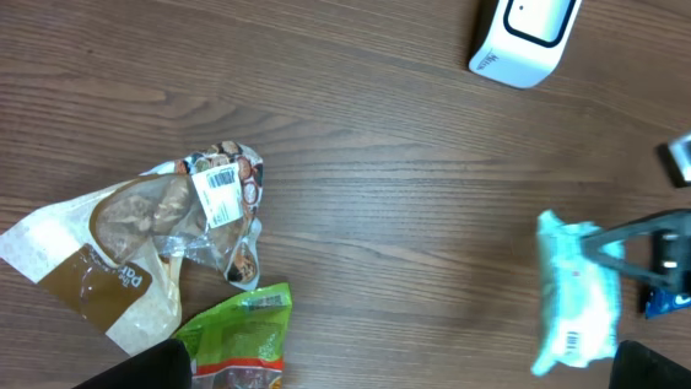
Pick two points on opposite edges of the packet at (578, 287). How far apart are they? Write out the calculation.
True size ≈ 12.0 cm
Endpoints: (575, 366), (581, 223)
Size in pixels = √((581 - 575)² + (366 - 223)²) = 143 px
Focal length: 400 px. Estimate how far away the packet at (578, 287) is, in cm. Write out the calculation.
Depth = focal length · true size / size in pixels = 400 · 12.0 / 143 = 33.6 cm
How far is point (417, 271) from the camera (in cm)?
45.3
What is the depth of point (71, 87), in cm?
37.0
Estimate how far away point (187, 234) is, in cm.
33.8
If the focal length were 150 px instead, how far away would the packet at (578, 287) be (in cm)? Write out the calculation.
Depth = focal length · true size / size in pixels = 150 · 12.0 / 143 = 12.6 cm
